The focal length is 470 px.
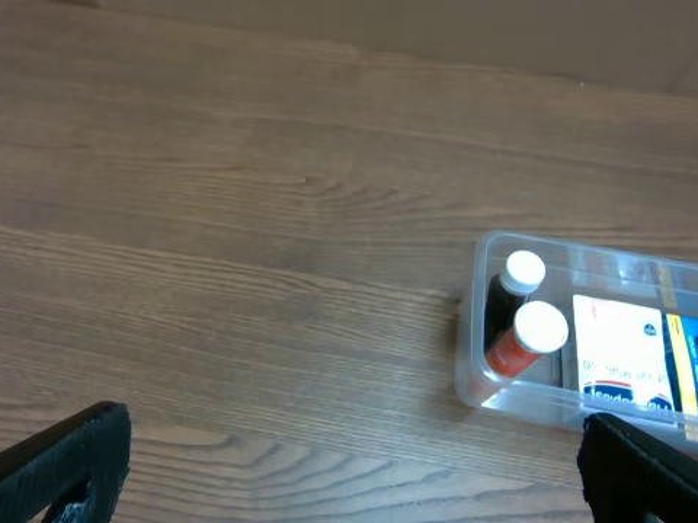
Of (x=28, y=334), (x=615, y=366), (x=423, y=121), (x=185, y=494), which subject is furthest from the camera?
(x=423, y=121)

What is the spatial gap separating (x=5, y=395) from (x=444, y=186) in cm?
46.7

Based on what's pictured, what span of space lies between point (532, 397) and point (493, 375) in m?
0.038

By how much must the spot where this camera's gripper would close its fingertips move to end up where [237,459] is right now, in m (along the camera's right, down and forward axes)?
(-0.090, 0.126, 0.285)

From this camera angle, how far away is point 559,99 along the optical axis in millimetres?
629

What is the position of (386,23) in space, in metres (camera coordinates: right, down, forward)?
(0.050, -0.316, 0.627)

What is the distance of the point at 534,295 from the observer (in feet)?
1.490

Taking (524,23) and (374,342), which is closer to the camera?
(374,342)

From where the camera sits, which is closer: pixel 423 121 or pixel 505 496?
pixel 505 496

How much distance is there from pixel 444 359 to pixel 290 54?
45.8 centimetres

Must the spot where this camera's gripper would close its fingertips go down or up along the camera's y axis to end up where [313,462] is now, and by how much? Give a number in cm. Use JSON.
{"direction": "down", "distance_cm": 13.0}

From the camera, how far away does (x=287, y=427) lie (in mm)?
395

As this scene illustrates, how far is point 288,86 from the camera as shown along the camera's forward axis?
0.608 m

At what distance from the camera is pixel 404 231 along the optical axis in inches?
19.84

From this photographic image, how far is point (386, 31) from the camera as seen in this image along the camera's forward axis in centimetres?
63.5

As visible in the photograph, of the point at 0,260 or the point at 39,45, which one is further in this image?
the point at 39,45

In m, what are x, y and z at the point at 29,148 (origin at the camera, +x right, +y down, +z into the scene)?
(-0.359, -0.127, 0.532)

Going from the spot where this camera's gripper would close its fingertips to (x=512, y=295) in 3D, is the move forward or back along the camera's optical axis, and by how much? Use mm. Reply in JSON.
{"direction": "forward", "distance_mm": 266}

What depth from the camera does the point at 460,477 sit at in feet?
1.260

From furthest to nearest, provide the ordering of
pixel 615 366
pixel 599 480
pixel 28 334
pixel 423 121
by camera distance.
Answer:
pixel 423 121 → pixel 28 334 → pixel 615 366 → pixel 599 480

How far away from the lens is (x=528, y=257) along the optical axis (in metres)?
0.357

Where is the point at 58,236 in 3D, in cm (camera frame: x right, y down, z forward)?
(-29.2, -2.6, 47.7)

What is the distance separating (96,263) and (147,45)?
0.338m

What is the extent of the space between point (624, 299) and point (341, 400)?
0.277 meters

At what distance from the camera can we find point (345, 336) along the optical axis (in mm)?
440

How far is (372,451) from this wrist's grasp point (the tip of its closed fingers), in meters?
0.321

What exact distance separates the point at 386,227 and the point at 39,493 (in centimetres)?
45.0
